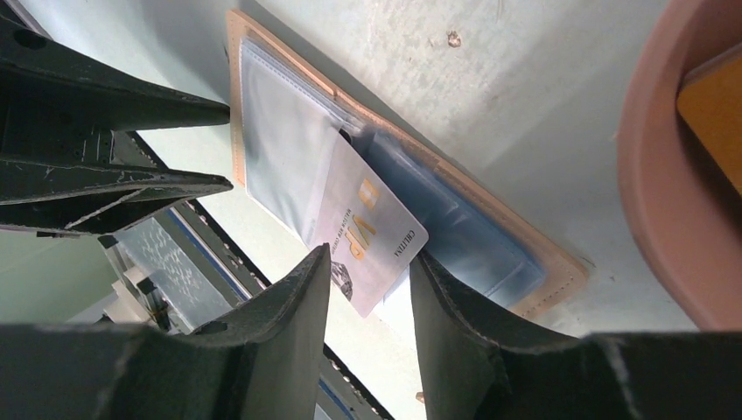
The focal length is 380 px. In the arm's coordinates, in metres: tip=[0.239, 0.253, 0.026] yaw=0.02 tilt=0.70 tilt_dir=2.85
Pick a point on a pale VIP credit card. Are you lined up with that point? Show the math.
Pale VIP credit card: pixel (363, 229)
Spot straight below the gripper: (374, 248)
Offset right in the picture ≈ -0.006 m
Offset up in the picture ≈ 0.006 m
Picture right, in the arm's axes = (cos(yaw), sin(yaw)) = (cos(0.02), sin(0.02)) = (1.000, 0.020)
Picture up, in the arm's axes = (-sin(yaw), cos(yaw)) = (-0.020, 1.000)
Move = offset right × picture right + offset up × picture up = -0.006 × (1.000, 0.020) + 0.006 × (-0.020, 1.000) = (-0.006, 0.006) m
New position = tip + move = (0.239, 0.253) + (-0.006, 0.006) = (0.233, 0.259) m
Distance to move = √((-0.006)² + 0.006²) = 0.008 m
Lined up (within 0.02 m)? 0.008 < 0.02, so yes
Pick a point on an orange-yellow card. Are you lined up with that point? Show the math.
Orange-yellow card: pixel (713, 95)
Spot straight below the gripper: (374, 248)
Offset right in the picture ≈ 0.073 m
Offset up in the picture ≈ 0.085 m
Picture right, in the arm's axes = (cos(yaw), sin(yaw)) = (cos(0.02), sin(0.02)) = (1.000, 0.020)
Picture up, in the arm's axes = (-sin(yaw), cos(yaw)) = (-0.020, 1.000)
Move = offset right × picture right + offset up × picture up = 0.073 × (1.000, 0.020) + 0.085 × (-0.020, 1.000) = (0.071, 0.086) m
New position = tip + move = (0.239, 0.253) + (0.071, 0.086) = (0.310, 0.339) m
Distance to move = √(0.071² + 0.086²) = 0.112 m
Lined up (within 0.02 m)? 0.112 ≥ 0.02, so no
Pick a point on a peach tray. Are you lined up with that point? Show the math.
Peach tray: pixel (647, 174)
Spot straight below the gripper: (374, 248)
Offset right in the picture ≈ 0.069 m
Offset up in the picture ≈ 0.080 m
Picture right, in the arm's axes = (cos(yaw), sin(yaw)) = (cos(0.02), sin(0.02)) = (1.000, 0.020)
Picture up, in the arm's axes = (-sin(yaw), cos(yaw)) = (-0.020, 1.000)
Move = offset right × picture right + offset up × picture up = 0.069 × (1.000, 0.020) + 0.080 × (-0.020, 1.000) = (0.067, 0.081) m
New position = tip + move = (0.239, 0.253) + (0.067, 0.081) = (0.306, 0.334) m
Distance to move = √(0.067² + 0.081²) = 0.105 m
Lined up (within 0.02 m)? 0.105 ≥ 0.02, so no
